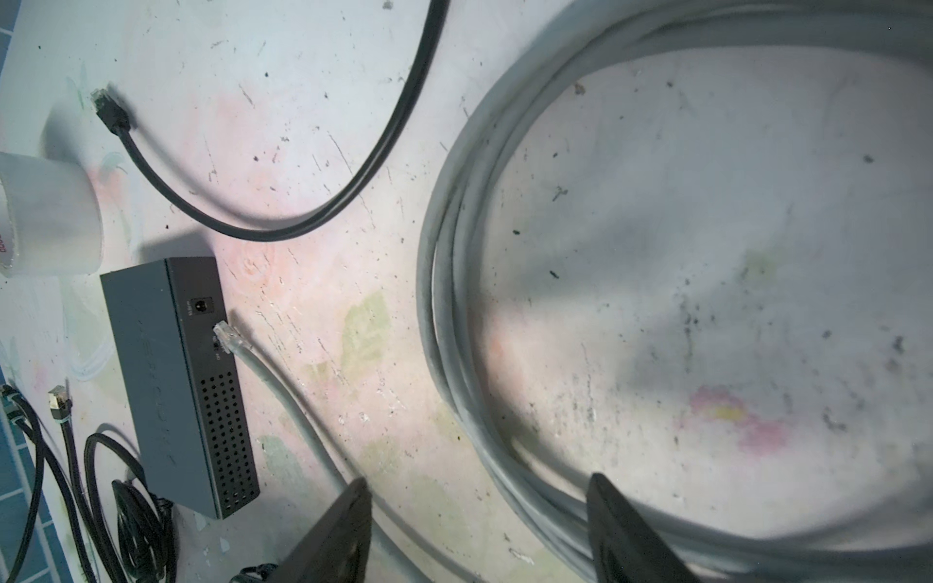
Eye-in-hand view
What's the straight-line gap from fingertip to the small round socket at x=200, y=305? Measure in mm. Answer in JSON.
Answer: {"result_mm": 214}
